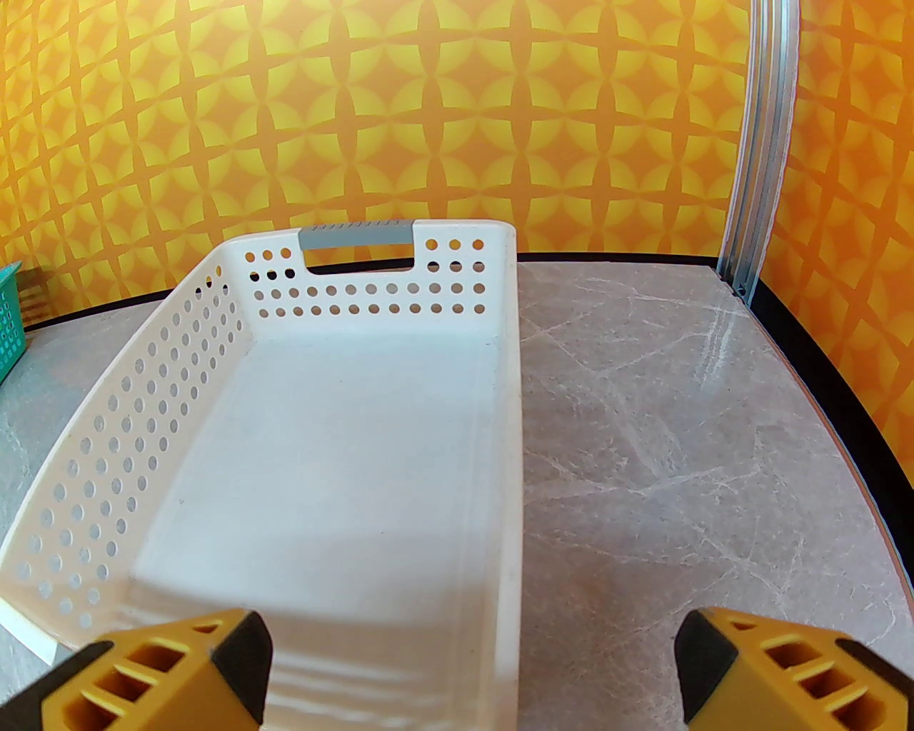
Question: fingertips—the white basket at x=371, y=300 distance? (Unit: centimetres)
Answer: Around 26 centimetres.

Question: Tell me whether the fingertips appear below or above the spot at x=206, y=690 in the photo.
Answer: Above.

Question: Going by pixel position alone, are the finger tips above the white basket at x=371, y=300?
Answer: No.

